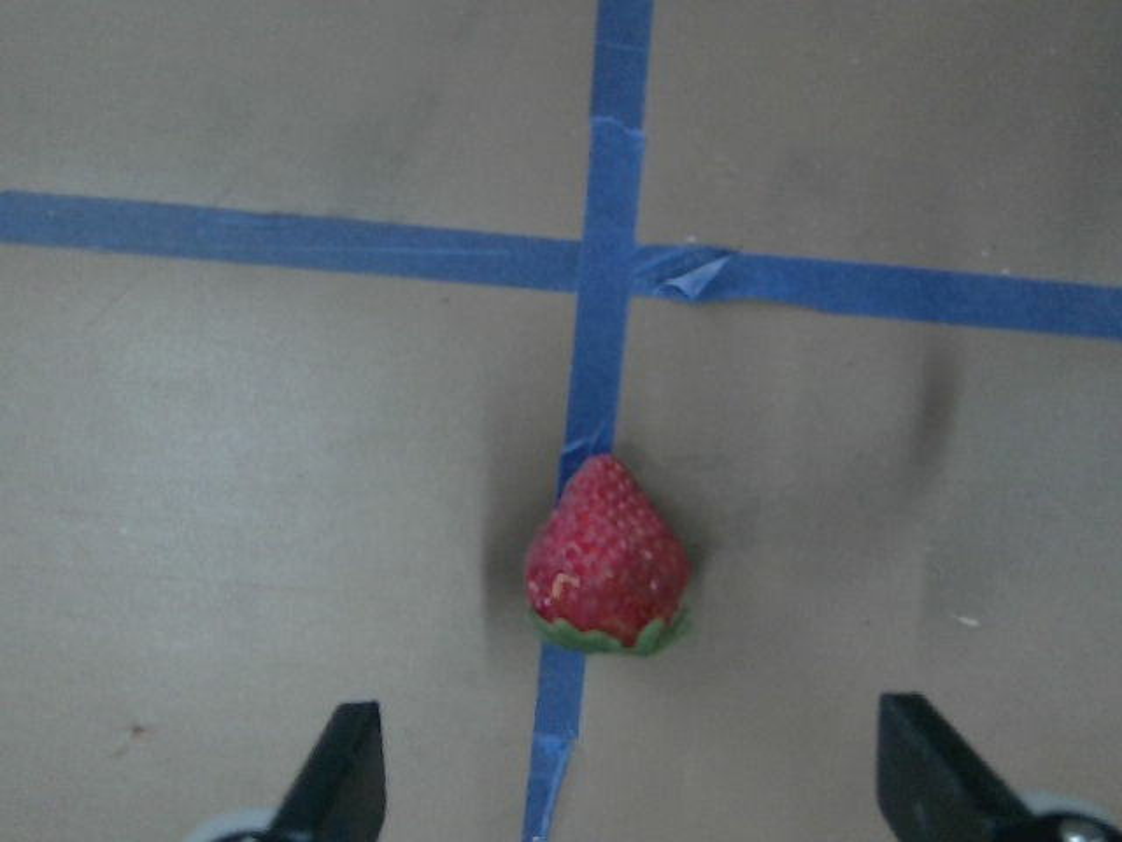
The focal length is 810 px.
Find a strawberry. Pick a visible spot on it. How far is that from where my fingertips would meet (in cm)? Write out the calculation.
Where the fingertips would meet: at (625, 717), depth ≈ 16.0 cm
Strawberry: at (605, 562), depth ≈ 14.3 cm
Ahead = object depth - fingertip depth = 14.3 - 16.0 = -1.7 cm
Right of the fingertips ≈ -0.5 cm
Down from the fingertips ≈ -3.4 cm
Straight-line distance = √(ahead² + right² + down²) = √((-1.7)² + (-0.5)² + (-3.4)²) = 3.8 cm
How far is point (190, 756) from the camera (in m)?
0.181
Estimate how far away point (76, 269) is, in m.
0.157
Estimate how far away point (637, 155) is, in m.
0.151
